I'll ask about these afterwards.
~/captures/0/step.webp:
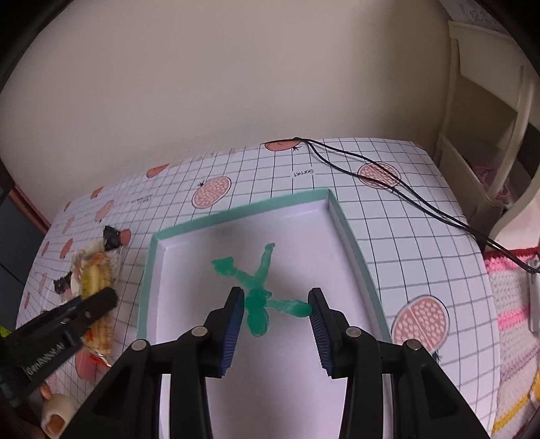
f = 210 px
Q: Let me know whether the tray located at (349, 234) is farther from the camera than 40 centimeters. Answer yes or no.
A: no
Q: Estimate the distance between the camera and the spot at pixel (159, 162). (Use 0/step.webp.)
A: approximately 42.9 centimeters
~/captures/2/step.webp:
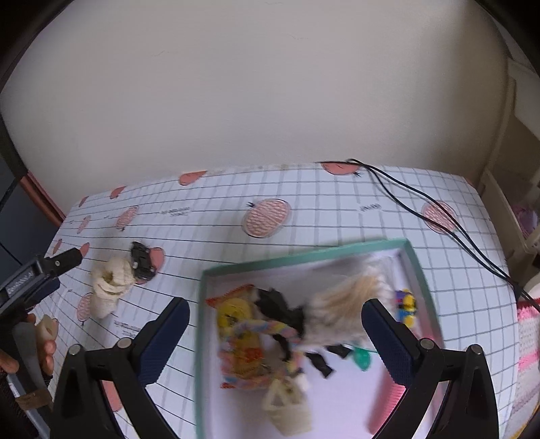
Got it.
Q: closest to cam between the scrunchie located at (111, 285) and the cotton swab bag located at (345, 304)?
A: the cotton swab bag
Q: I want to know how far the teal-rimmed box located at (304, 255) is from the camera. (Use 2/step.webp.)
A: approximately 20.8 centimeters
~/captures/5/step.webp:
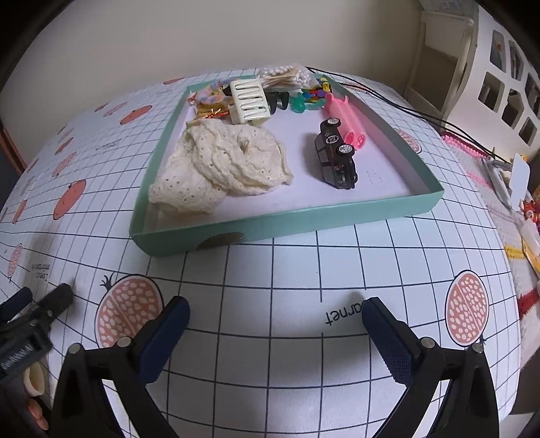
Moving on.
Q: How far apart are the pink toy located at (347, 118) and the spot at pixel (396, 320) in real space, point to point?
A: approximately 20.4 centimeters
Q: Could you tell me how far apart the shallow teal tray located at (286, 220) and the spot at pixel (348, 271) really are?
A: approximately 5.0 centimeters
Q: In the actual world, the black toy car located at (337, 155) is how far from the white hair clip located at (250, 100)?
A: approximately 10.8 centimeters
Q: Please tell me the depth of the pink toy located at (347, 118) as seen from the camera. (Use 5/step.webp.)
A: approximately 18.9 centimeters
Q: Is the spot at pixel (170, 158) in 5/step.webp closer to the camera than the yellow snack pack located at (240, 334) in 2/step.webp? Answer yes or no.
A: yes
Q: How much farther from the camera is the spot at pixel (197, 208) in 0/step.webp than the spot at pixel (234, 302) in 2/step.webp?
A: 10.1 centimeters
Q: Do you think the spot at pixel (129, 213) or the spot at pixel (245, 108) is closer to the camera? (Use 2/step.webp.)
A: the spot at pixel (245, 108)
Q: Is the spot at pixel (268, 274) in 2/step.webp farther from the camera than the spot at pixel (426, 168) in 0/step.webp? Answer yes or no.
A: no
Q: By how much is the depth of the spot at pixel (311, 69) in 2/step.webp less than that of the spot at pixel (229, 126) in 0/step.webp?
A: 13.4 centimeters
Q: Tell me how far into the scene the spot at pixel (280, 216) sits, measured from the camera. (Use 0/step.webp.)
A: approximately 24.5 centimeters
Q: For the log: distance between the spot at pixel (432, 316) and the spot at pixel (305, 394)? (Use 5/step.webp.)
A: approximately 9.8 centimeters
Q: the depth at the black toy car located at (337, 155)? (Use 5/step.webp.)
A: approximately 13.9 centimeters
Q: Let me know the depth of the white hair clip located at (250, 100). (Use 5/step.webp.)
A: approximately 17.2 centimeters
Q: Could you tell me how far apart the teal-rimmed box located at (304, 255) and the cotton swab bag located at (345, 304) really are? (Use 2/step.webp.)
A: approximately 7.4 centimeters
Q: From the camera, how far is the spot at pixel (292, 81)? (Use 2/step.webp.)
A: approximately 26.5 centimeters
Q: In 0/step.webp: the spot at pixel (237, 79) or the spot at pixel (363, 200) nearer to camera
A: the spot at pixel (363, 200)
